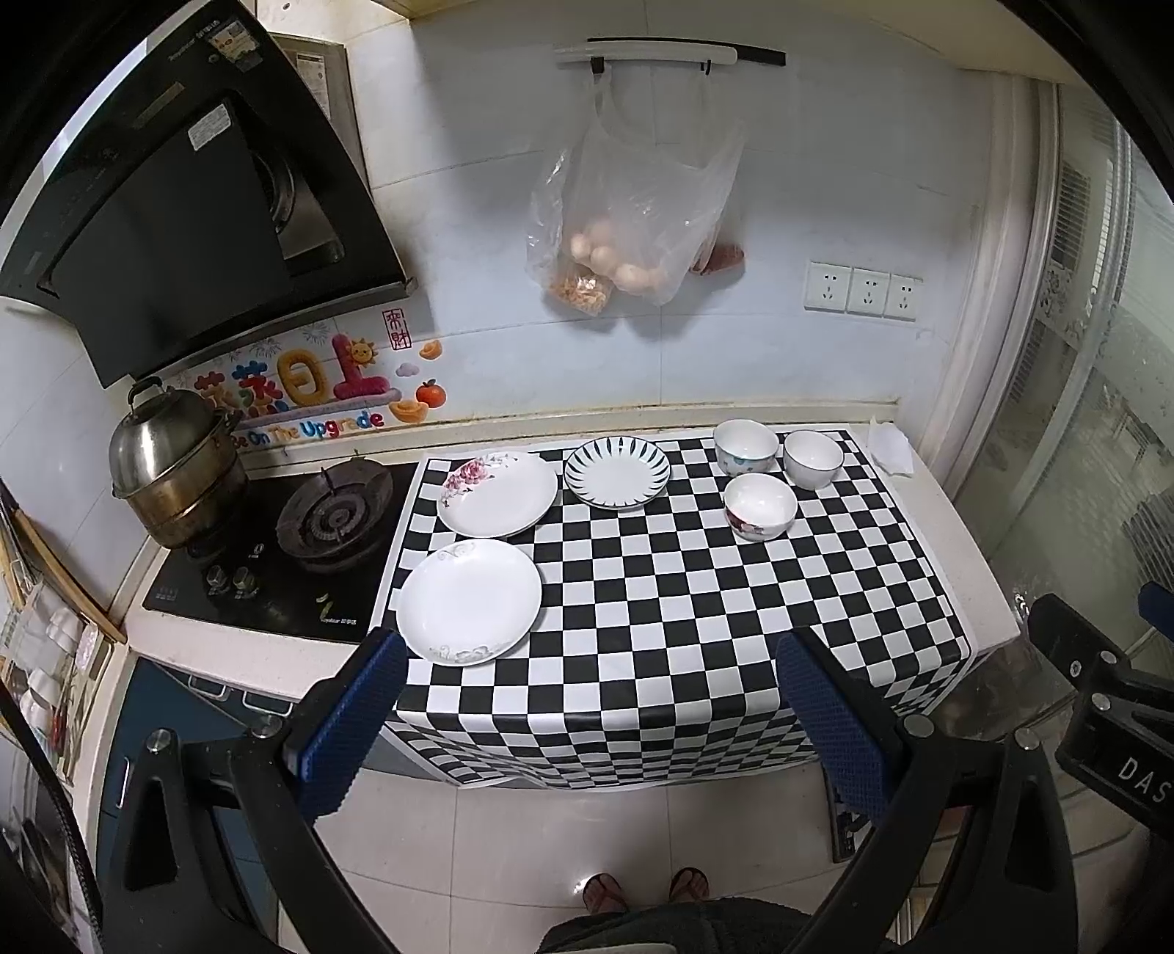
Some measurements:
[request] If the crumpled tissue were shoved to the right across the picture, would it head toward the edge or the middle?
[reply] the edge
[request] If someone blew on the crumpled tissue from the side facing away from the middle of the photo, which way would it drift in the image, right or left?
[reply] left
